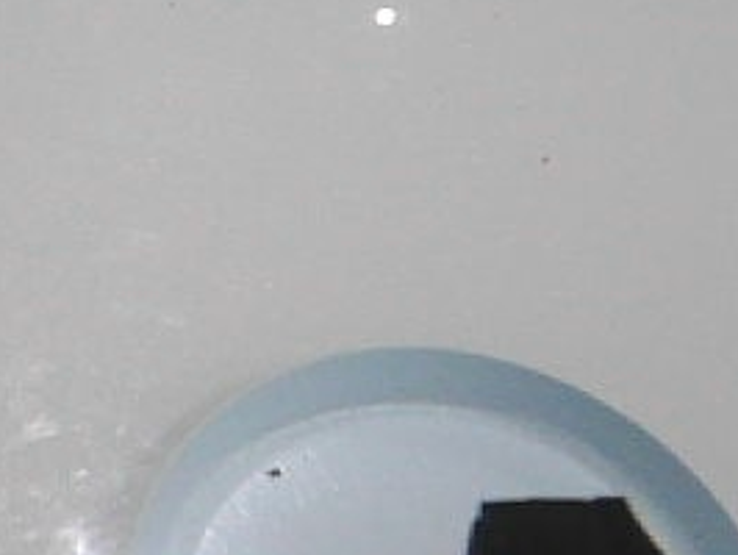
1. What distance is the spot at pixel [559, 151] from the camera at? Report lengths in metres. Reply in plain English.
From where the picture was taken, the spot at pixel [559, 151] is about 0.556 m away.
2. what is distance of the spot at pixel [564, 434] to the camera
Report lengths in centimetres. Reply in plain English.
The range from the camera to the spot at pixel [564, 434] is 46.0 cm.
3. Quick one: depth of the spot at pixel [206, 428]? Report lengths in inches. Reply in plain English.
The estimated depth of the spot at pixel [206, 428] from the camera is 17.2 in.
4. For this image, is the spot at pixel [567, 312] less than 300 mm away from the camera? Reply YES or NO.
NO.
